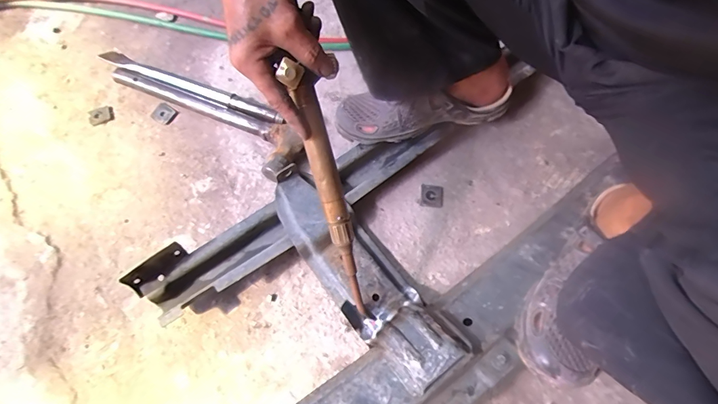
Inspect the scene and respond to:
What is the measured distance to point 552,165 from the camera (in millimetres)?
621

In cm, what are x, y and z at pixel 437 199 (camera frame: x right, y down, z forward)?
(12.0, -0.4, 59.9)

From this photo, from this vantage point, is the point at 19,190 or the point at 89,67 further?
the point at 89,67

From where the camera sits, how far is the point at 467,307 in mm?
480

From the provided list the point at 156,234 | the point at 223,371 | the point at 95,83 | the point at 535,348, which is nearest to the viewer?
the point at 535,348

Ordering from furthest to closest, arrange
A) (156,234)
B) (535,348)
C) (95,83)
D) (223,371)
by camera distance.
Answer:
(95,83), (156,234), (223,371), (535,348)

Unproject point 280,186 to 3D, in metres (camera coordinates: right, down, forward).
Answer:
(-0.109, -0.021, 0.547)

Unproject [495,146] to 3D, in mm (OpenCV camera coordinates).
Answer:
(222, -90, 641)

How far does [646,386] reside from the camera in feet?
0.740

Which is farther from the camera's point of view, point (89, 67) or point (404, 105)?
point (89, 67)

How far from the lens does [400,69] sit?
472mm

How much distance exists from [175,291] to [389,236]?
0.989 ft

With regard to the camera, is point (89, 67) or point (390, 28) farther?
point (89, 67)

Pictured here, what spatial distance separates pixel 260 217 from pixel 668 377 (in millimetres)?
458

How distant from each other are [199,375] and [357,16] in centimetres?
48.1

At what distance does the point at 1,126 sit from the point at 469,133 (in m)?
0.764

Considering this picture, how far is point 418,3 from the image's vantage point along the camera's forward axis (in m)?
0.401

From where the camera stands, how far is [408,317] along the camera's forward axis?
1.531 ft

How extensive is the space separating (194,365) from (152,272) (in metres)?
0.133

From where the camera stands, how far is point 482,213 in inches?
23.43

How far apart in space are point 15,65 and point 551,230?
0.934m

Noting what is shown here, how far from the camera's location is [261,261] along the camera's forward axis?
522 mm

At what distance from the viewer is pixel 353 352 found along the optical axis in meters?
0.524
